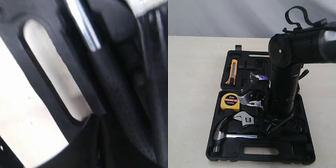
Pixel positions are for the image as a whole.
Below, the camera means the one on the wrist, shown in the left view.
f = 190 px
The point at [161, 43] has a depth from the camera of 11.9 cm.
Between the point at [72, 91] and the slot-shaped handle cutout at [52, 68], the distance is 2.7 cm.
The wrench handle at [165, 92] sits 12.1 cm from the camera.
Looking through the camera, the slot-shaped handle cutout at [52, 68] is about 17.4 cm away.
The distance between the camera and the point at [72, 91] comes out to 17.8 cm.
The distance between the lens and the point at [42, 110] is 20.0 cm.
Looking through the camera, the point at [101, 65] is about 14.1 cm away.
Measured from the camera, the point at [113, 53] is 14.4 cm away.
